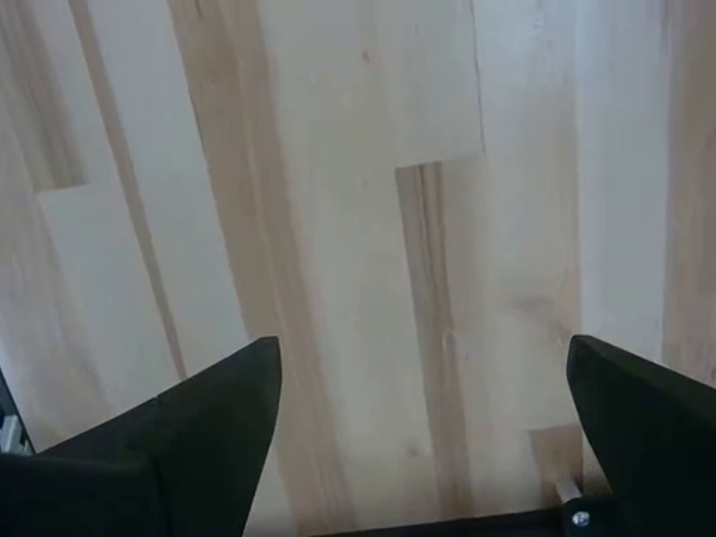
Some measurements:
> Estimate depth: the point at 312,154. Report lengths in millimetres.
234 mm
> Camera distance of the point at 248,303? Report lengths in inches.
10 in
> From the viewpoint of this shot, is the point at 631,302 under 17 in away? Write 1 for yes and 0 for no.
1
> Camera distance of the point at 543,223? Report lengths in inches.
9 in
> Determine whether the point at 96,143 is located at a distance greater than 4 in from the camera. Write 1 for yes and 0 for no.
1
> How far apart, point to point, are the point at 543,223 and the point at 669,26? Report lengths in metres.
0.10 m
